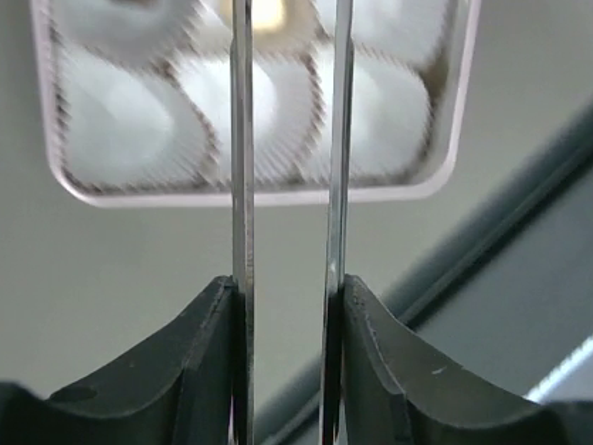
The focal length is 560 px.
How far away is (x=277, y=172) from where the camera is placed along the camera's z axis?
10.55 inches

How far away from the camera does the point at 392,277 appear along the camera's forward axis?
353 millimetres

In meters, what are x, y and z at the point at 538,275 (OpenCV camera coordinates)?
(0.166, 0.037, 0.383)

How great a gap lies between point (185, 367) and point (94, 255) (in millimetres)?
228

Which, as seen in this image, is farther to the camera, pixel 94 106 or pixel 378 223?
pixel 378 223

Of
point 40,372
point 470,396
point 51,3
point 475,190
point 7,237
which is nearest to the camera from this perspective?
point 470,396

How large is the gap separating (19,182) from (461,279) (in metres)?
0.273

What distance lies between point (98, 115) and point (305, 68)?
96 millimetres

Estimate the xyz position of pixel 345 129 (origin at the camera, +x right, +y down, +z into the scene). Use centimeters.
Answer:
(2.4, -4.7, 28.0)

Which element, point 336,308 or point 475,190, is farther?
point 475,190

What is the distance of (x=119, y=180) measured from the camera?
0.248 m

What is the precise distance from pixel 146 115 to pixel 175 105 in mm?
14

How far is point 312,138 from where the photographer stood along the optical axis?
0.269 meters

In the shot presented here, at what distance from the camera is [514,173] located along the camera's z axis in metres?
0.350

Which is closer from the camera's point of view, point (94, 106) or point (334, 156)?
point (94, 106)

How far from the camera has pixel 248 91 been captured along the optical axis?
25.5 centimetres

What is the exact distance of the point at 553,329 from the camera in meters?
0.403

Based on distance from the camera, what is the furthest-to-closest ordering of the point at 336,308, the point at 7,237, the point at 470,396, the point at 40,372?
the point at 40,372
the point at 7,237
the point at 336,308
the point at 470,396

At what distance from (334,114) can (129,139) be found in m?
0.098

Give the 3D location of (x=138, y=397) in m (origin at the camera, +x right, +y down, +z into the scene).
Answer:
(-0.021, 0.023, 0.073)

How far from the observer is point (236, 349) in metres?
0.104

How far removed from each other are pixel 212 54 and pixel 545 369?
33.5 cm

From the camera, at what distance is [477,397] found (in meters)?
0.074
